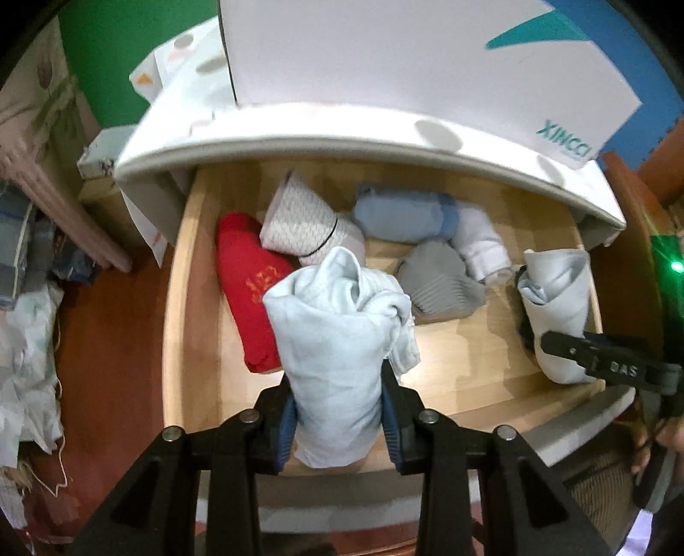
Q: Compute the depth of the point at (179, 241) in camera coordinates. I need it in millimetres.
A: The depth of the point at (179, 241) is 171 mm.
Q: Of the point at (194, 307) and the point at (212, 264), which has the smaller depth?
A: Depth-wise, of the point at (194, 307) and the point at (212, 264), the nearer is the point at (194, 307).
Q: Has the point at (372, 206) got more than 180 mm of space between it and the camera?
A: yes
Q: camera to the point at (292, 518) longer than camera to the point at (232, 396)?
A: no
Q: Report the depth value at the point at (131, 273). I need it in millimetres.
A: The image puts the point at (131, 273) at a depth of 548 mm.
